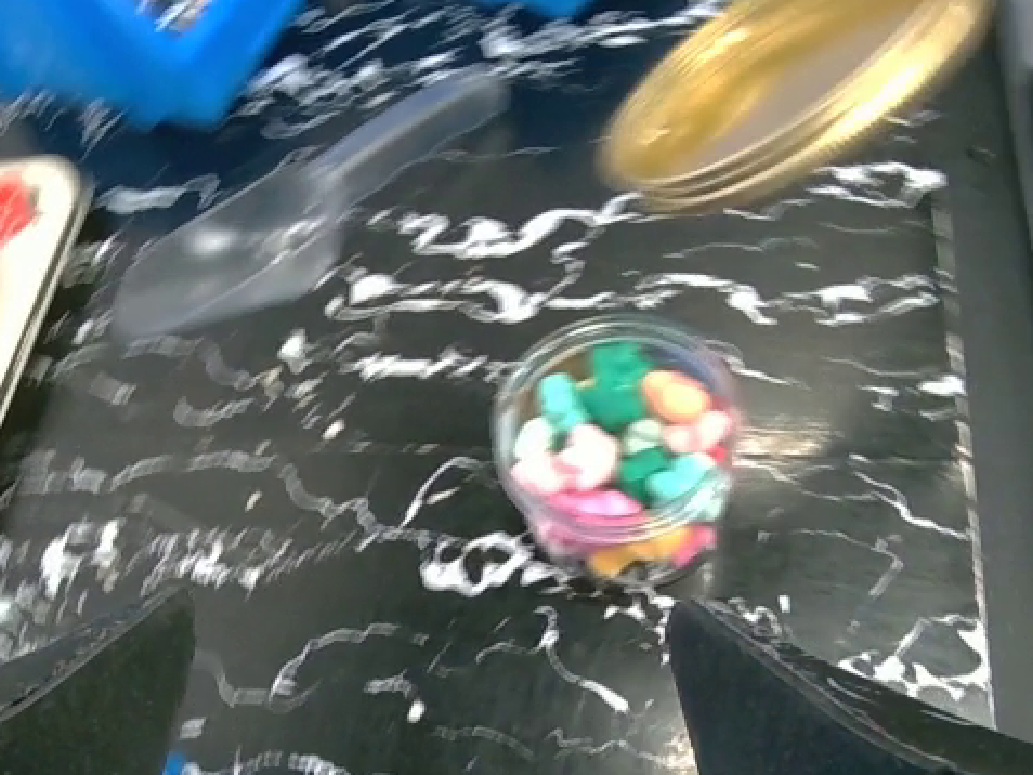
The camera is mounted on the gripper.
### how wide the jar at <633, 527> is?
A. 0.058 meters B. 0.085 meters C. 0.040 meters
B. 0.085 meters

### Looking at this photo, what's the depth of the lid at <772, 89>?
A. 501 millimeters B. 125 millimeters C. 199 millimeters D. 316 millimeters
C. 199 millimeters

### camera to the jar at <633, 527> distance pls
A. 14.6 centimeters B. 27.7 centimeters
B. 27.7 centimeters

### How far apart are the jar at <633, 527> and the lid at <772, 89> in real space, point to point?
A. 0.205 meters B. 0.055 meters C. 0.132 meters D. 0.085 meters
C. 0.132 meters

